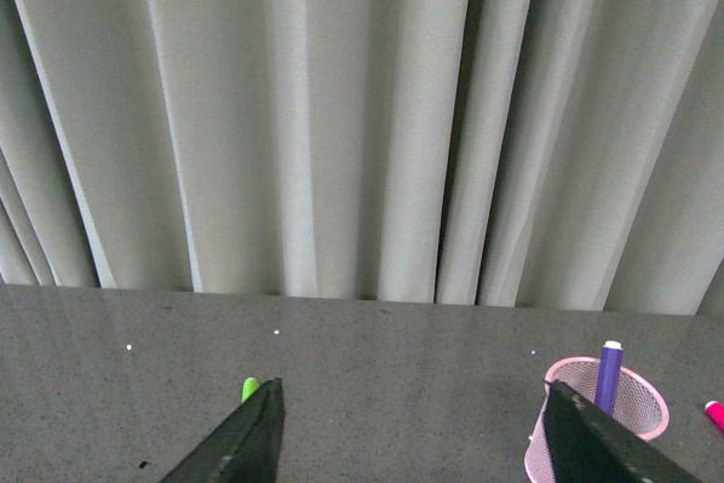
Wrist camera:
the purple pen located at (x=612, y=357) from gripper fingertips (m)	0.348
